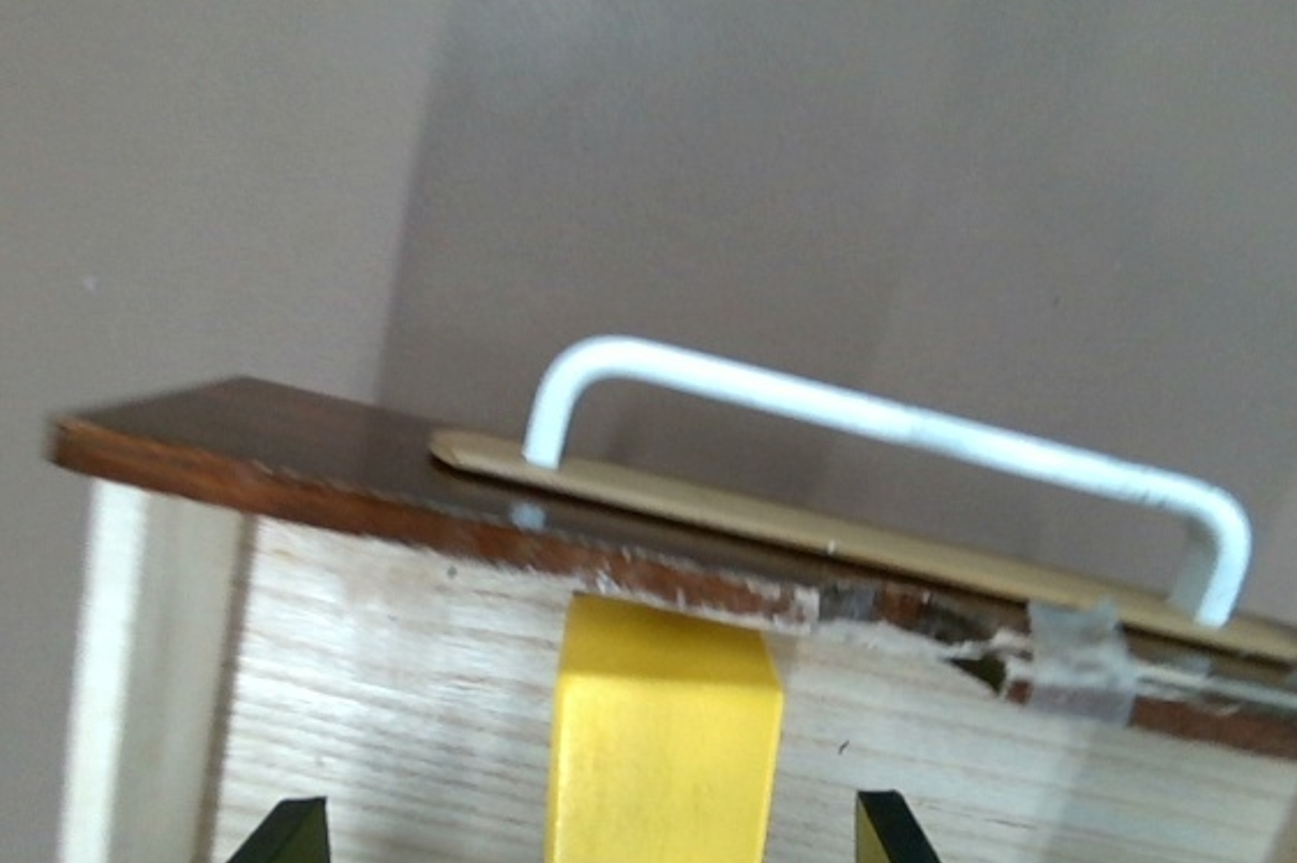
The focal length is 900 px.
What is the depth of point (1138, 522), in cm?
34.6
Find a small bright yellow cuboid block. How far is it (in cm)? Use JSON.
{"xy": [670, 700], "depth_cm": 18.5}
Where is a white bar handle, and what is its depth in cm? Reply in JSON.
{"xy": [1212, 573], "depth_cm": 19.8}
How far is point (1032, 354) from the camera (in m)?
0.328
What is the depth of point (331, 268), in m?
0.316
